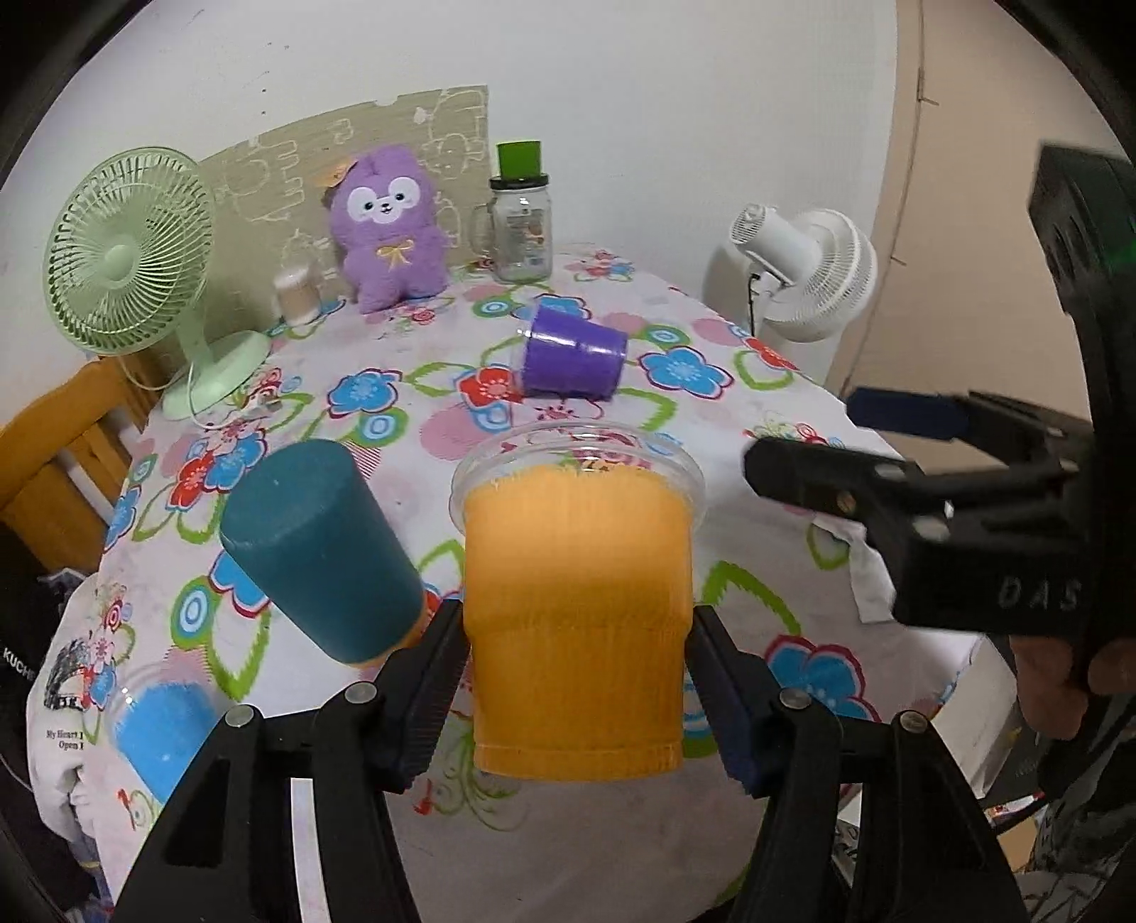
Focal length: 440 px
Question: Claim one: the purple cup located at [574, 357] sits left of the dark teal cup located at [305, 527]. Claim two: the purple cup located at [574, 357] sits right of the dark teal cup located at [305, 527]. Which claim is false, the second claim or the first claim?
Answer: The first claim.

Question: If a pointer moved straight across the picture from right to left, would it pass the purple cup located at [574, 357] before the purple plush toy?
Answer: Yes.

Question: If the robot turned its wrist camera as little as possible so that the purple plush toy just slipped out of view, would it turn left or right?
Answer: Right.

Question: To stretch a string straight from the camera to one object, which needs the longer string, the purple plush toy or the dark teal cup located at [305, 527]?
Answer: The purple plush toy.

